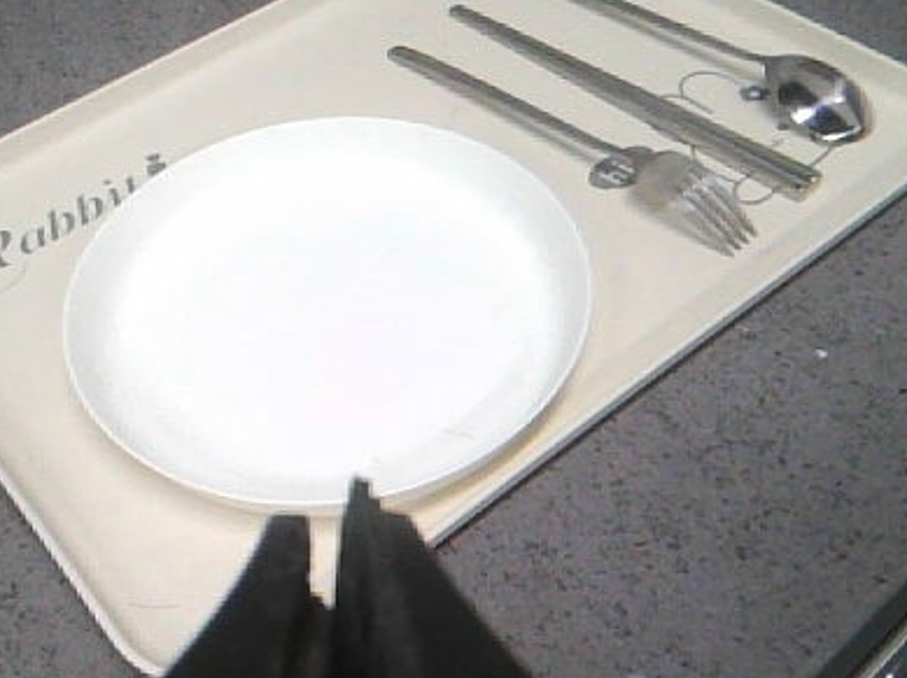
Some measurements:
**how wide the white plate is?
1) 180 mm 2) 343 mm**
1) 180 mm

